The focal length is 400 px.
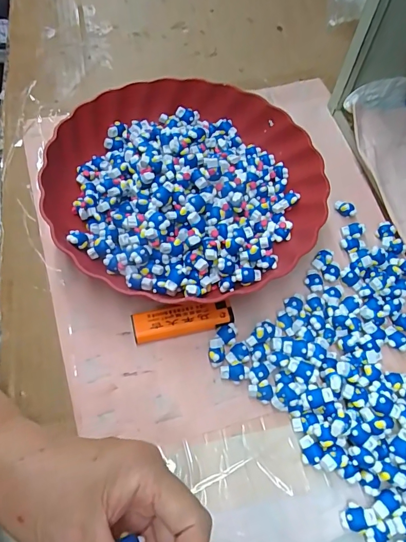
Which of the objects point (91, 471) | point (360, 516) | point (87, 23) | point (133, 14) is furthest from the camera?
point (133, 14)

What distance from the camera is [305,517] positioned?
26.4 cm

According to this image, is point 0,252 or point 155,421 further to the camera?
point 0,252

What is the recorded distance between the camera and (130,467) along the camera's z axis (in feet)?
0.658

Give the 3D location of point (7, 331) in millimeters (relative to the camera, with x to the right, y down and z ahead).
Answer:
(-156, 49, 316)

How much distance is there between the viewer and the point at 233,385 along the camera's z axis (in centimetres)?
30.3

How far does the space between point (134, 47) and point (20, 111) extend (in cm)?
17.8

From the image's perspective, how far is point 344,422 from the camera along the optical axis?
0.871ft

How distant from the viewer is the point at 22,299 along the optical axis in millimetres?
329

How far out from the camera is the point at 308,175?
373 mm

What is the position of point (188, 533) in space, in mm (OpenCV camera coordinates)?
(-7, 129, 195)

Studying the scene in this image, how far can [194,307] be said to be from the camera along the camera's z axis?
0.319 metres

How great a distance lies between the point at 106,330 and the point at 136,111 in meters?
0.234

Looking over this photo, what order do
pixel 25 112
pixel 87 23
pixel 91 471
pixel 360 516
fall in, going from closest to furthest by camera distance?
pixel 91 471, pixel 360 516, pixel 25 112, pixel 87 23

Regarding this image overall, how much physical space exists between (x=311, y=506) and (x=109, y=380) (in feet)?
0.545

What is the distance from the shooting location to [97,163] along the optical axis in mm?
385

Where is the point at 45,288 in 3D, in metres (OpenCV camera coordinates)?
(-0.132, 0.015, 0.334)

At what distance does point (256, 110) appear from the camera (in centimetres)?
40.9

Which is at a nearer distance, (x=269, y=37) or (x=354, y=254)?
(x=354, y=254)

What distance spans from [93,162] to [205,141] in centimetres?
11.2

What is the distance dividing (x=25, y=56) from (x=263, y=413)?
1.608 feet

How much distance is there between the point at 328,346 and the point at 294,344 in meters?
0.036

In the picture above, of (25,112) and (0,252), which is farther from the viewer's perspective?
(25,112)
